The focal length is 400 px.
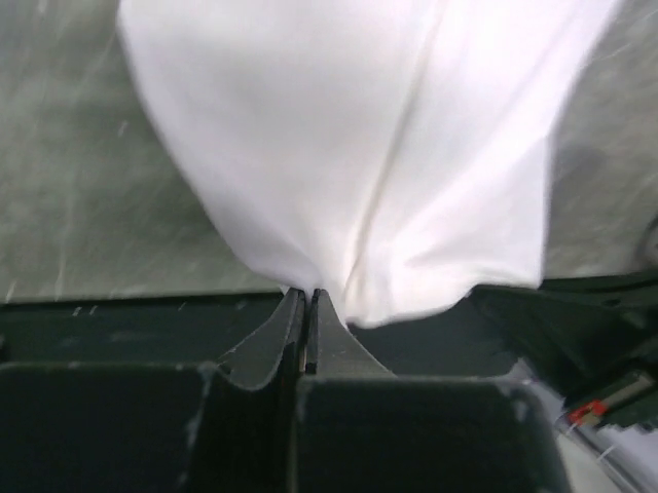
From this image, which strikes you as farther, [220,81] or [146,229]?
[146,229]

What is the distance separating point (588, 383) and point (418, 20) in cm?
21.6

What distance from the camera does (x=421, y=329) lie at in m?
0.333

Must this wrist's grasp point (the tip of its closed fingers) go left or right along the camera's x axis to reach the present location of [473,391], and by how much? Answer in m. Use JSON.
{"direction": "right", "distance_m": 0.018}

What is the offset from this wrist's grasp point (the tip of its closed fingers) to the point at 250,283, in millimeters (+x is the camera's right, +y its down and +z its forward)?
(-38, 2, 77)

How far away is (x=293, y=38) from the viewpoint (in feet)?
0.547

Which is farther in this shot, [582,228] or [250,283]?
[582,228]

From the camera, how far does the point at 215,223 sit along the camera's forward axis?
0.197m

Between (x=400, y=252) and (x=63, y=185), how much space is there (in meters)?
0.183

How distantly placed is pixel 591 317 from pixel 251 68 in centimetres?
21.8

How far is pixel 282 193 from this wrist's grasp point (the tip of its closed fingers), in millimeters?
70

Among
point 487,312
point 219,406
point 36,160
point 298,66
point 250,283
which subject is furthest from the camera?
point 487,312

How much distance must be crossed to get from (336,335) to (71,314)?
151mm

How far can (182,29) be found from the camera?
5.81 inches

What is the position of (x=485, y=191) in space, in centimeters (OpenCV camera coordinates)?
(10.6, -3.9, 26.9)

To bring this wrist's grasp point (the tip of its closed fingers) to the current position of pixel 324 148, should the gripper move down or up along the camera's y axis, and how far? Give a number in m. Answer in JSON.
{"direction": "up", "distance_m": 0.068}

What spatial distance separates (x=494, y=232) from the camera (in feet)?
0.918

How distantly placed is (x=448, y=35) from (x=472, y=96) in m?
0.039

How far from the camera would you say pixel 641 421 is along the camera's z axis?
206mm

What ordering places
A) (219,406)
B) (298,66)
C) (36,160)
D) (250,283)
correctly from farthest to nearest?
1. (250,283)
2. (298,66)
3. (36,160)
4. (219,406)

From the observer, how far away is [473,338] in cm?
38.3

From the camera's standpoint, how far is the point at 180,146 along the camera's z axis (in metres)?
0.170

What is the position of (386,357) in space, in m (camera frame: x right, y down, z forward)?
(0.048, 0.090, 0.333)

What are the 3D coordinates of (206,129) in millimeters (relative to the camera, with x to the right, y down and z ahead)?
(-52, -51, 171)

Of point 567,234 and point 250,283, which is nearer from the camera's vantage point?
point 250,283

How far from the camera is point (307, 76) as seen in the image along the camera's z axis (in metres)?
0.178
